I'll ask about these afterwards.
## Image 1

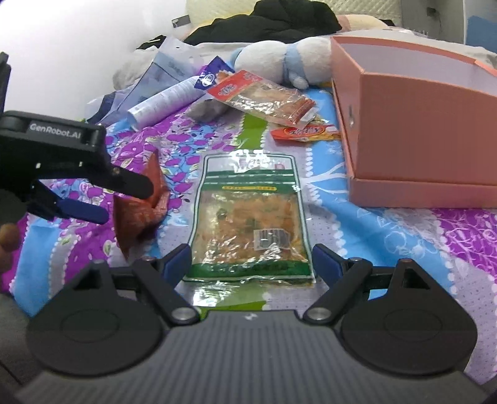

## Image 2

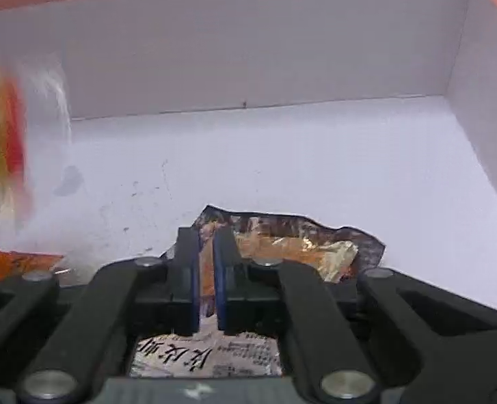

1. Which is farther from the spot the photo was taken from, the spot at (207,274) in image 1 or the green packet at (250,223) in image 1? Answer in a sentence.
Of the spot at (207,274) in image 1 and the green packet at (250,223) in image 1, the one with the larger depth is the green packet at (250,223) in image 1.
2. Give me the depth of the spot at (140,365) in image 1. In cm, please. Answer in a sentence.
The spot at (140,365) in image 1 lies at roughly 3.5 cm from the camera.
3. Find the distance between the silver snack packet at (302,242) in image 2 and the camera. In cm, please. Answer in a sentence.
The distance from the camera to the silver snack packet at (302,242) in image 2 is 26.7 cm.
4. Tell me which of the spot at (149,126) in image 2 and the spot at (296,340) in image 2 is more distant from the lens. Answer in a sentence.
Between the spot at (149,126) in image 2 and the spot at (296,340) in image 2, the greater distance from the camera belongs to the spot at (149,126) in image 2.
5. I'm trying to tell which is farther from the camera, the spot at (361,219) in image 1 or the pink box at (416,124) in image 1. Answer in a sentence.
For the spot at (361,219) in image 1 versus the pink box at (416,124) in image 1, the deeper object is the spot at (361,219) in image 1.
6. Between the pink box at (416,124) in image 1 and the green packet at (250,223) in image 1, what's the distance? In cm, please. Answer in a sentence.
The distance of the pink box at (416,124) in image 1 from the green packet at (250,223) in image 1 is about 15.3 cm.
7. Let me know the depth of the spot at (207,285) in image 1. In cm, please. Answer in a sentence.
Measured from the camera, the spot at (207,285) in image 1 is 15.7 cm away.
